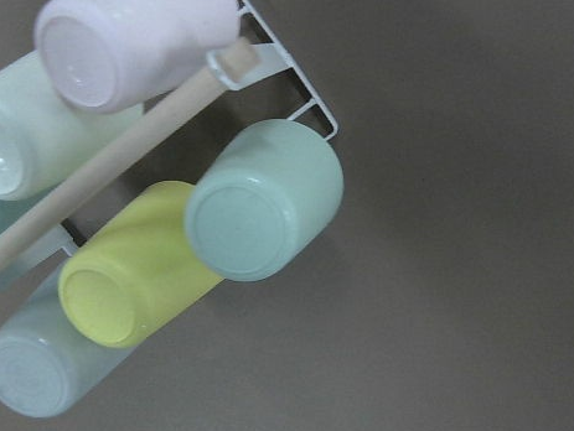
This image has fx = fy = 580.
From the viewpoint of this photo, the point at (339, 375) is 470 millimetres away.
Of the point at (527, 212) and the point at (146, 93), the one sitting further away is the point at (527, 212).
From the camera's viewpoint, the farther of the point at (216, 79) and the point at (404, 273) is the point at (404, 273).
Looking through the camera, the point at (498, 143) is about 399 millimetres away.
